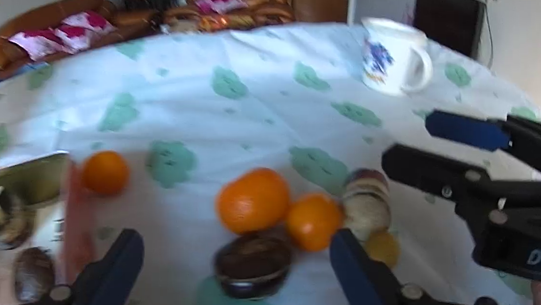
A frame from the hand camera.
To fit around the large orange at (x=256, y=201), the fingers should spread 0.05 metres.
A straight line from the smaller orange at (x=104, y=171) to the large orange at (x=256, y=201) would be 0.12 metres long.
